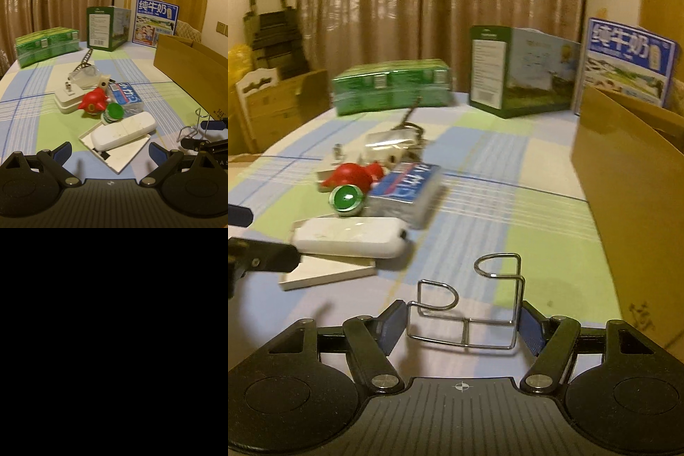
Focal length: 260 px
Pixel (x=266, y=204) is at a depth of 28.6 cm.
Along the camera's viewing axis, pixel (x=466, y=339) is 16.5 cm out.
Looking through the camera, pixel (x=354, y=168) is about 26.5 cm away.
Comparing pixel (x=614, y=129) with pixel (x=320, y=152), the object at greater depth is pixel (x=320, y=152).
